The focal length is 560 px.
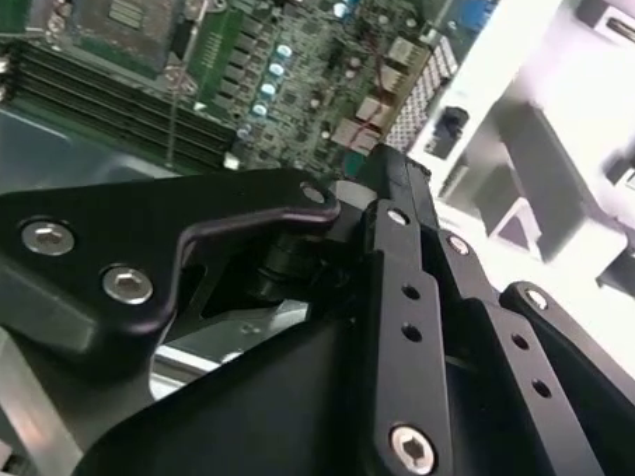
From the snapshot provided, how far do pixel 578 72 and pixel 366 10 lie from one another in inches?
5.41

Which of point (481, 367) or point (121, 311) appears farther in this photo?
point (481, 367)

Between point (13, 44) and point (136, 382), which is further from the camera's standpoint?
point (13, 44)

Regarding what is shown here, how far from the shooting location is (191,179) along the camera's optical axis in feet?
0.33

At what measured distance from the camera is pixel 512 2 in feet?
0.53

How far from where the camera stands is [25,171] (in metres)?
0.33

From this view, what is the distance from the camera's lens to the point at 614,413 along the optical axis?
0.10 metres

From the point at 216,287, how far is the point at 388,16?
248 mm

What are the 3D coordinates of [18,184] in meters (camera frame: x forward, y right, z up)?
(0.319, -0.167, 0.031)

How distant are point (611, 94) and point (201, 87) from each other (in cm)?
25.8

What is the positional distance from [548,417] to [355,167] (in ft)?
0.94

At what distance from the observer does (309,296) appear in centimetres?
11.7

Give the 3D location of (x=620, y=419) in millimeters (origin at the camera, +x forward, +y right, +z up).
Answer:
(94, 53, -32)

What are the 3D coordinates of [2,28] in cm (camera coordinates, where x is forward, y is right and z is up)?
(33.6, -18.9, 12.6)

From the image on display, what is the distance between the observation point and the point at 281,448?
6.8cm

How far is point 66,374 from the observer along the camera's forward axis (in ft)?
0.24

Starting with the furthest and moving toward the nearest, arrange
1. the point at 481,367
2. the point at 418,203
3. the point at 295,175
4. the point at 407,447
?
the point at 418,203, the point at 295,175, the point at 481,367, the point at 407,447

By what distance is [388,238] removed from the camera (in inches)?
4.43

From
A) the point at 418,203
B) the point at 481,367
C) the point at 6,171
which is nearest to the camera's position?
the point at 481,367

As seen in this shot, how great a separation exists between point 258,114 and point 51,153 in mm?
129

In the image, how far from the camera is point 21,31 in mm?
336

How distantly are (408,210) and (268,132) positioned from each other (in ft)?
0.80

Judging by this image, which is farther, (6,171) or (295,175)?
(6,171)
